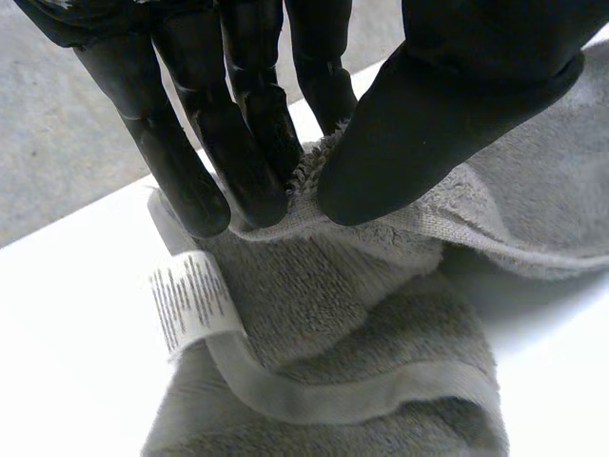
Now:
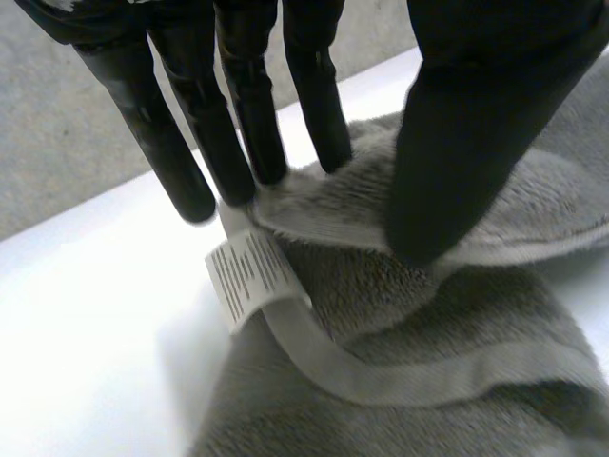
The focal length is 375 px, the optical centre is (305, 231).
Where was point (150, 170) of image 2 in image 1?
[125, 186]
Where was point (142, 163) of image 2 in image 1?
[113, 180]
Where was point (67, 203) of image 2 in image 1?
[36, 223]
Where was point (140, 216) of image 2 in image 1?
[108, 236]
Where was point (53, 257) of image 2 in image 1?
[20, 280]
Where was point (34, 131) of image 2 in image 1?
[0, 152]
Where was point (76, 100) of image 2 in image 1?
[44, 120]
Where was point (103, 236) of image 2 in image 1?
[71, 257]
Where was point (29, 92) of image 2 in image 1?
out of view
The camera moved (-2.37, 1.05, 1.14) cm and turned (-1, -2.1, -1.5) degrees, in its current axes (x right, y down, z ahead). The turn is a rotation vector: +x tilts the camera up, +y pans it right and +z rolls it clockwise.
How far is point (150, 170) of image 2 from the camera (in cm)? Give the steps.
Match in image 1: (125, 186)
Lens distortion: small
Corrected for the turn = (125, 186) rotated by (1, 2.1, 1.5) degrees = (143, 176)
Disparity in x = 143 - 150 = -7 px, too small to triangulate
Depth ≈ 61.5 cm
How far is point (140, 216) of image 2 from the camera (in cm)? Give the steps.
Match in image 1: (108, 236)
Lens distortion: small
Corrected for the turn = (108, 236) rotated by (1, 2.1, 1.5) degrees = (125, 225)
Disparity in x = 125 - 140 = -15 px
Pixels from centre = 125 - 305 = -180 px
Depth = (focal length * move right - pixels from centre * move ahead) / disparity = (375 * (-2.37) - (-180) * 1.14) / (-15) = (-888.75 - (-205.2)) / (-15) = -683.55 / (-15) = 45.6 cm
